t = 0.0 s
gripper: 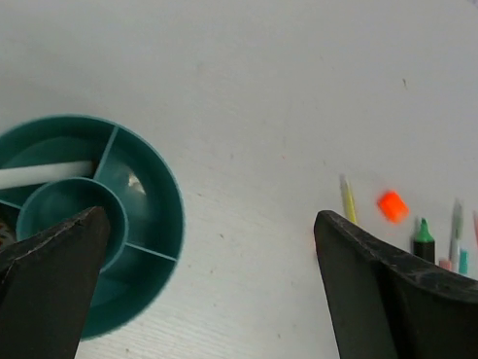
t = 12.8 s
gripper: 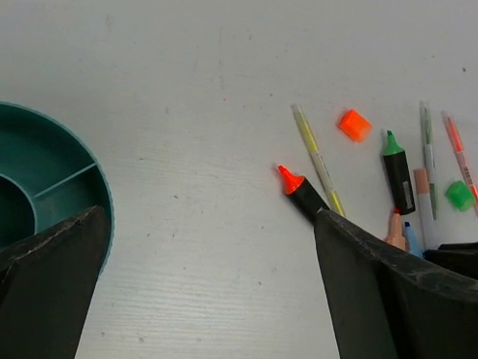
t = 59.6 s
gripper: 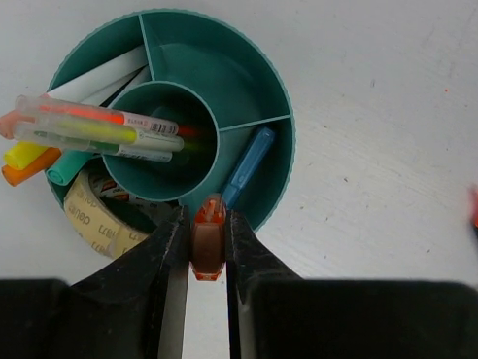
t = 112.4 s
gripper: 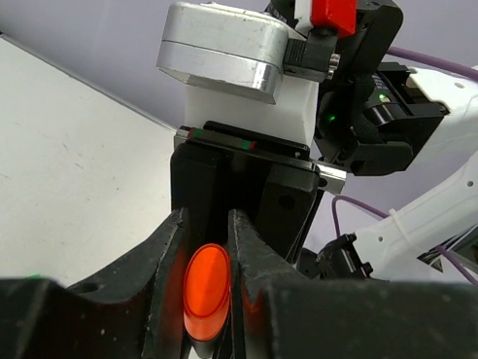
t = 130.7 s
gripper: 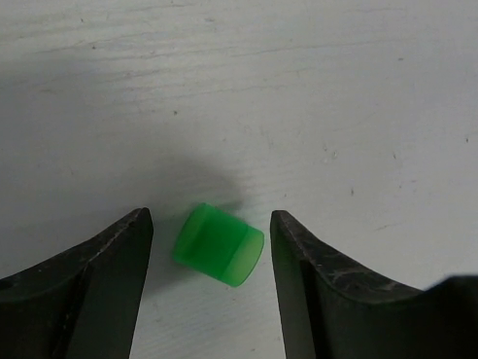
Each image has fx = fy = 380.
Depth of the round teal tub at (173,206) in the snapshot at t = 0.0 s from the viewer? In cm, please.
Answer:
roughly 28.3 centimetres
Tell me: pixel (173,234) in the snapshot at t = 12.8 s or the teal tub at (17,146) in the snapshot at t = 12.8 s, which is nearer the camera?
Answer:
the teal tub at (17,146) in the snapshot at t = 12.8 s
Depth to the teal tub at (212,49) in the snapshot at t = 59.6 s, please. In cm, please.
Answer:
roughly 26.8 centimetres
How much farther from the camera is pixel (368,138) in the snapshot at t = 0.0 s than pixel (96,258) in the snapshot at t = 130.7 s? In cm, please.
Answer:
37.0 centimetres
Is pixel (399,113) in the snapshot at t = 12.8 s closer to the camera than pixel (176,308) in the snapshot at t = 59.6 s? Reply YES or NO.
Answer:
NO
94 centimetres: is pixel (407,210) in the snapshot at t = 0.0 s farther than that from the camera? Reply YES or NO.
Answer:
NO
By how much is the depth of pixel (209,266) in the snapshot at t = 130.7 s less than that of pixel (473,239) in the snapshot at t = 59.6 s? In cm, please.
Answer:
17.6 centimetres
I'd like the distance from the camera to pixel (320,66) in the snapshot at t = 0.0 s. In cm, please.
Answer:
roughly 44.3 centimetres
